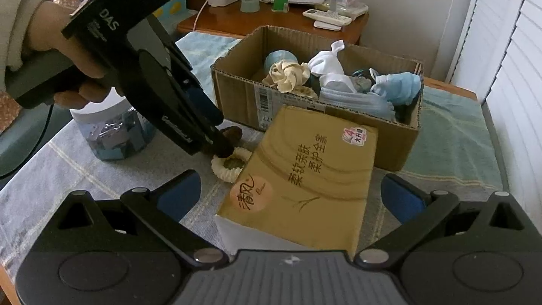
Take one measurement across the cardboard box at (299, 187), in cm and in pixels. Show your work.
Real size ≈ 9.2 cm
Edges: (239, 175), (366, 201)
Size in pixels = √((366 - 239)² + (201 - 175)²) = 130 px
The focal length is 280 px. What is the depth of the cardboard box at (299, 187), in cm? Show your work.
Depth = focal length · real size / size in pixels = 280 · 9.2 / 130 = 19.8 cm
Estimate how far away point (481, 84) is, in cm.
44.7
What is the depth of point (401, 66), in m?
0.340
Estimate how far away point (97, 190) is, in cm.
23.4
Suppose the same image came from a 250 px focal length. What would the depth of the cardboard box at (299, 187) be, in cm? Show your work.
Depth = focal length · real size / size in pixels = 250 · 9.2 / 130 = 17.7 cm
